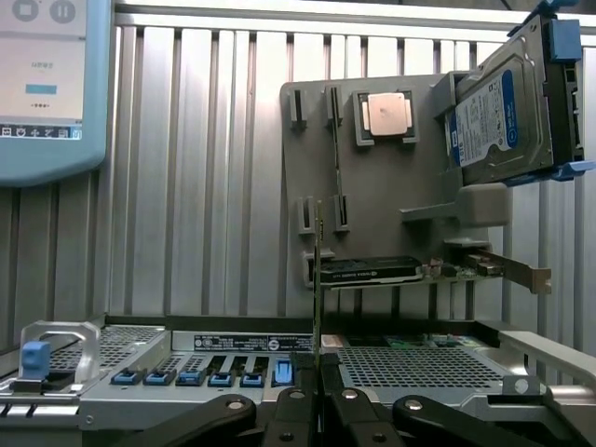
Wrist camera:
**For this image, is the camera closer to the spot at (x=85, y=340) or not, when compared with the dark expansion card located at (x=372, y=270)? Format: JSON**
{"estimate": true}

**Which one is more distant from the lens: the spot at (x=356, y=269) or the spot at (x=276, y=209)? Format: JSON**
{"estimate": "spot at (x=276, y=209)"}

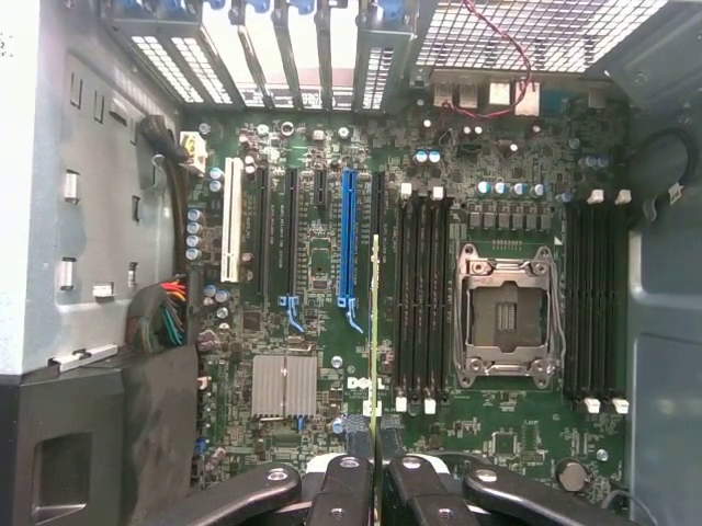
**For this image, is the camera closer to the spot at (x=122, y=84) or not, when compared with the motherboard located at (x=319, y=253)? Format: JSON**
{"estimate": true}

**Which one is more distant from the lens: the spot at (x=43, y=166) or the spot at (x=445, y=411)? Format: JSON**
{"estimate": "spot at (x=445, y=411)"}

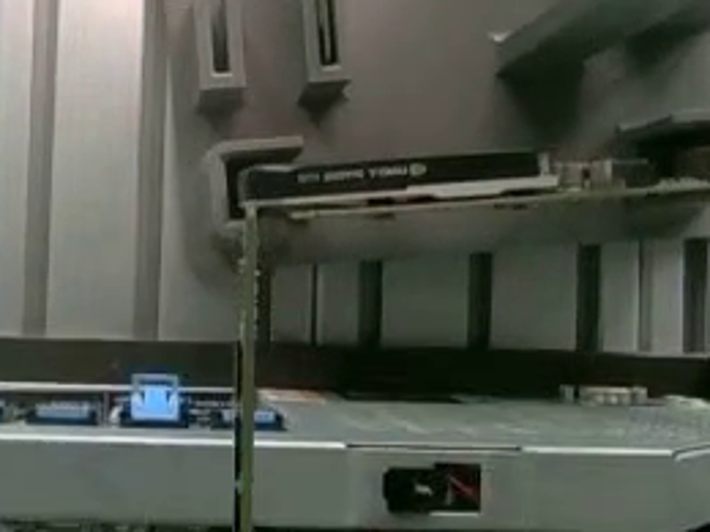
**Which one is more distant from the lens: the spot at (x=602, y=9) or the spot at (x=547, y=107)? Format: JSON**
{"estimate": "spot at (x=547, y=107)"}

